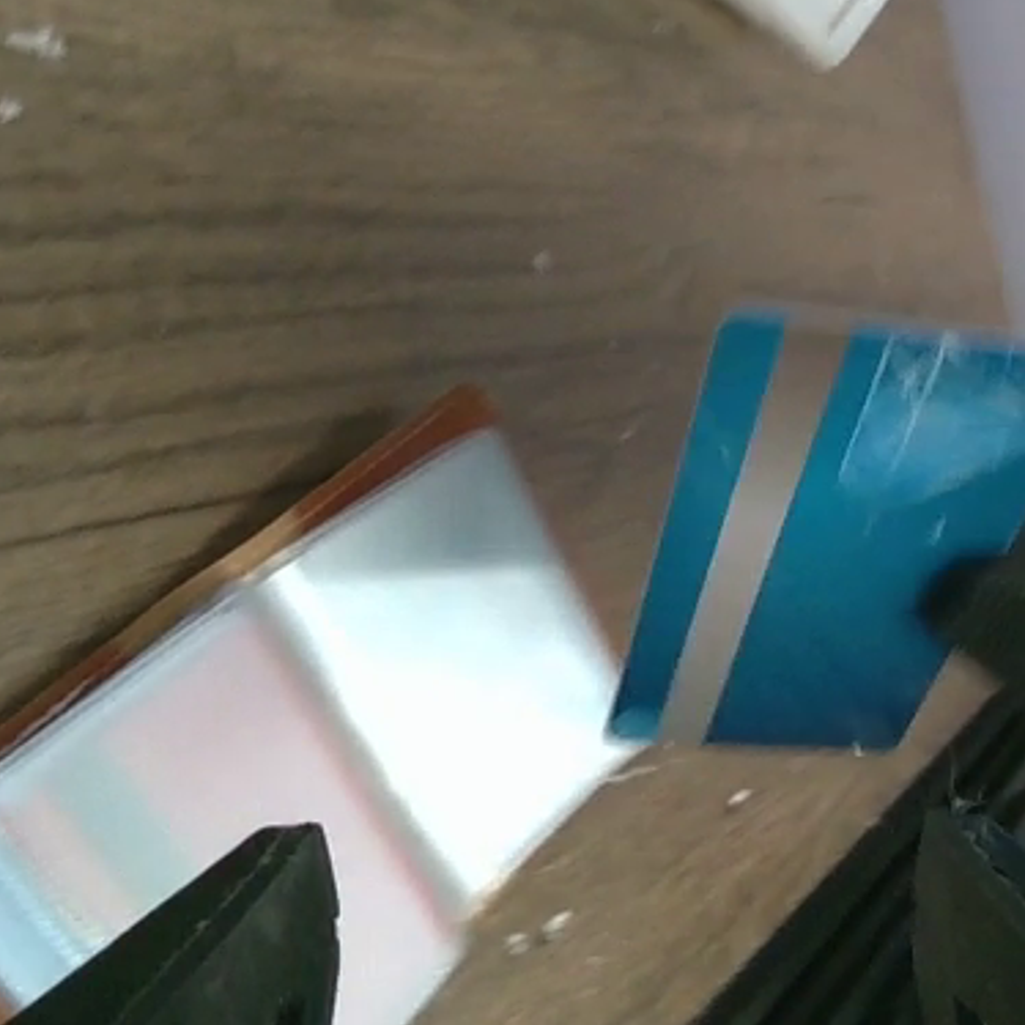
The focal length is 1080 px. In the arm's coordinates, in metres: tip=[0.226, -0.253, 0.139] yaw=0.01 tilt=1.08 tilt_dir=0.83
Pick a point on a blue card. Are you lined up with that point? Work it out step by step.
Blue card: at (867, 453)
Where the gripper would land if it went straight down: (17, 841)
Gap right in the picture ≈ 0.056 m
Gap up in the picture ≈ 0.053 m
Picture right, in the arm's axes = (cos(yaw), sin(yaw)) = (cos(0.01), sin(0.01)) = (1.000, 0.010)
Picture up, in the arm's axes = (-sin(yaw), cos(yaw)) = (-0.010, 1.000)
Move = gap right × picture right + gap up × picture up = 0.056 × (1.000, 0.010) + 0.053 × (-0.010, 1.000) = (0.055, 0.054) m
New position = tip + move = (0.226, -0.253) + (0.055, 0.054) = (0.281, -0.199) m
Distance to move = √(0.055² + 0.054²) = 0.077 m
Lined up (within 0.02 m)? 0.077 ≥ 0.02, so no
